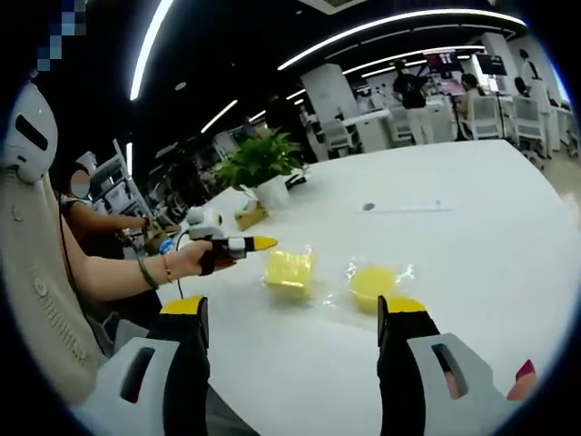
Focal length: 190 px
distance to the surface at 233,103 minus distance to the surface at 241,302: 149 inches
distant one of the surface at 219,143, the surface at 264,147: The surface at 219,143
depth of the surface at 335,188: 30 inches
